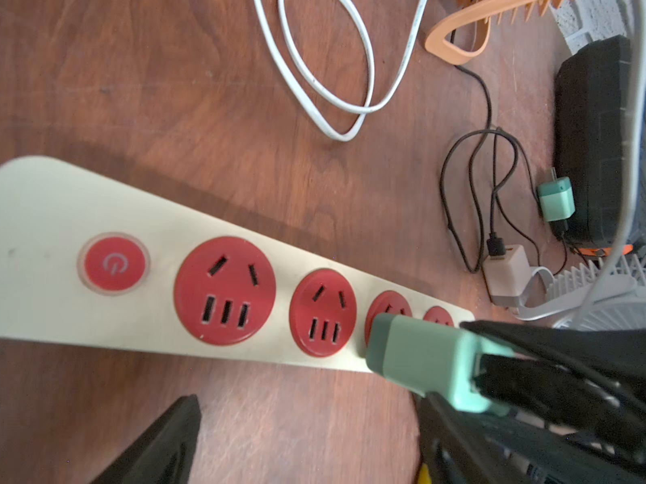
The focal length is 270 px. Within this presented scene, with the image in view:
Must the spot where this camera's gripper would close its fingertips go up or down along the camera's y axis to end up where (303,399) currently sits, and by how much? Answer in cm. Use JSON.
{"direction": "down", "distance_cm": 2.5}

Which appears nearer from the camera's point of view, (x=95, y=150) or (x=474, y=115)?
(x=95, y=150)

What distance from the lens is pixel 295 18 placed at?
0.503 ft

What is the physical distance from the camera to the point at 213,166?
0.397 ft

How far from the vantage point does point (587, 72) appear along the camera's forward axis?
0.393 meters

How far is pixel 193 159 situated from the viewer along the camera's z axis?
4.56 inches

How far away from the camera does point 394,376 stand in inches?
4.92

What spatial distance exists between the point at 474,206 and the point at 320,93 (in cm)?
18.4

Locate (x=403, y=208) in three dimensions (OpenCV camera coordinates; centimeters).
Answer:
(5.8, -2.2, 20.0)

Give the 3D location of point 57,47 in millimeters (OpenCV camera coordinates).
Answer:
(-92, -63, 91)

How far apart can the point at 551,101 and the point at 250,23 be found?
47.1cm

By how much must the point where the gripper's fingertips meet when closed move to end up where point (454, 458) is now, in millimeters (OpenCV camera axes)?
(39, 2, -21)

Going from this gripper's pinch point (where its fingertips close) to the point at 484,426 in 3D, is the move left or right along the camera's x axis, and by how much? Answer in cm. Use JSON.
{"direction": "right", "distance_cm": 7.4}

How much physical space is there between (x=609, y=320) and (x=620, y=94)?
285 millimetres

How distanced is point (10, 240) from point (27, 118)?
0.141 ft

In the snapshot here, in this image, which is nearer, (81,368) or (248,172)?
(81,368)

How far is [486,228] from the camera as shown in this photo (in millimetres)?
273

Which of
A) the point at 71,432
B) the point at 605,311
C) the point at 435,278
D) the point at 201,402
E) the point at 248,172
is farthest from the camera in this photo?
the point at 605,311

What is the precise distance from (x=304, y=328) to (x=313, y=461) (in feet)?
0.270

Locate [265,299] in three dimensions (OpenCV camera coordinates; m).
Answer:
(-0.022, 0.021, 0.102)

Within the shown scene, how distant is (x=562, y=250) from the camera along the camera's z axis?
1.339 feet

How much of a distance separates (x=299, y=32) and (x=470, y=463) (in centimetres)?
18.9

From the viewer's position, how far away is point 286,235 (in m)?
0.141

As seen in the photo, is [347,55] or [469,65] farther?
[469,65]

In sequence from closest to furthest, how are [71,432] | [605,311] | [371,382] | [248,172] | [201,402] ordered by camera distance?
[71,432]
[201,402]
[248,172]
[371,382]
[605,311]

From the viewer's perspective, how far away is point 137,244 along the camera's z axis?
8.3 cm

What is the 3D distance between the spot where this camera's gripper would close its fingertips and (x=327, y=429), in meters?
0.071
